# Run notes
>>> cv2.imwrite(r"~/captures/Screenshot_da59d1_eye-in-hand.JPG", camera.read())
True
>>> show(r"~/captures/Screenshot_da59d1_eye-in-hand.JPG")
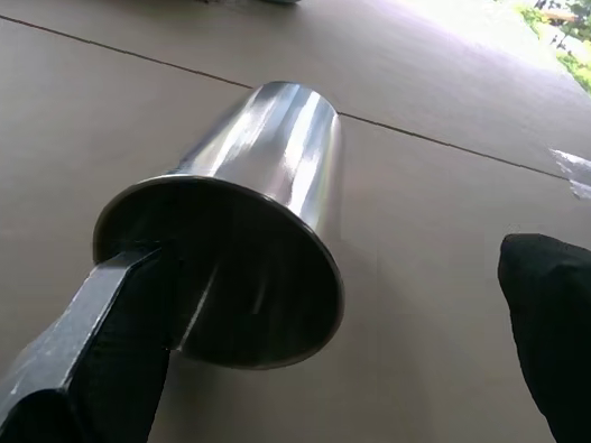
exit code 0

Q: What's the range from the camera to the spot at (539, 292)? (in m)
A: approx. 0.078 m
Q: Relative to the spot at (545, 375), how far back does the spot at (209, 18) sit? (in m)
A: approx. 0.219 m
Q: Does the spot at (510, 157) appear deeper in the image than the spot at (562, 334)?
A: yes
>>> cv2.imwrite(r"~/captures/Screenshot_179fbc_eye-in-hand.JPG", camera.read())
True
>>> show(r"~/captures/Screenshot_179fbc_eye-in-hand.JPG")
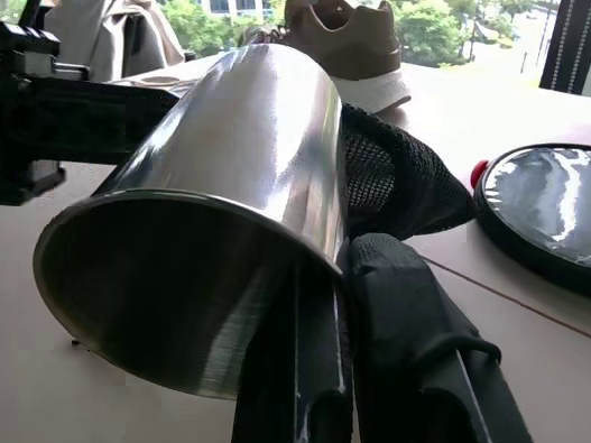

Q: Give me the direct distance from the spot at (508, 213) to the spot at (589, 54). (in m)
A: approx. 0.558 m
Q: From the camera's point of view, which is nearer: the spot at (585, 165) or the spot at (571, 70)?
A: the spot at (585, 165)
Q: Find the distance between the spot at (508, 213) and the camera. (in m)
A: approx. 0.280 m
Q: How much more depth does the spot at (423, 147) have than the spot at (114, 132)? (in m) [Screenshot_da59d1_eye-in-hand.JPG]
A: approx. 0.081 m
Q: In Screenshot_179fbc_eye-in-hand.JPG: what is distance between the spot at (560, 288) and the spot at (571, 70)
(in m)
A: approx. 0.592 m
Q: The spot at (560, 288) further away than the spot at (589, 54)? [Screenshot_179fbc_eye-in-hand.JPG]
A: no
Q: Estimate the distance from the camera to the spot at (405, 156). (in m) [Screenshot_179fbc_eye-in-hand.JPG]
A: approx. 0.154 m
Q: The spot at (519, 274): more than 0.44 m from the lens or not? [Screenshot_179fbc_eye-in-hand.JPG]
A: no
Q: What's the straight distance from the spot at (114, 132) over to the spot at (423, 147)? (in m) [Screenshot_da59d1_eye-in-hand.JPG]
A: approx. 0.168 m
